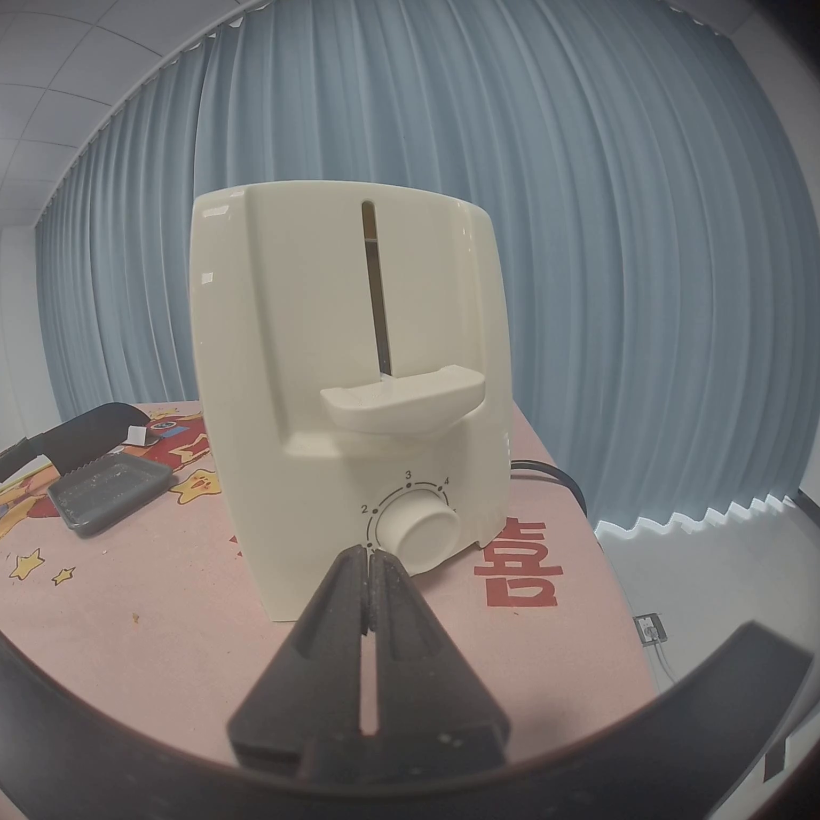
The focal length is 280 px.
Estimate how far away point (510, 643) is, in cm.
7.9
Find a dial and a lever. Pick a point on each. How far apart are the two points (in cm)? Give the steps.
Dial: pixel (421, 530), depth: about 9.1 cm
Lever: pixel (404, 397), depth: about 7.2 cm
Gap in the image plane: about 4.6 cm
Depth gap = 9.1 - 7.2 = 1.9 cm
Total distance = sqrt(gap in the image plane^2 + depth gap^2) = sqrt(4.6^2 + 1.9^2) = 5.0 cm
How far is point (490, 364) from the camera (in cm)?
10.2
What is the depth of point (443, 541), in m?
0.096
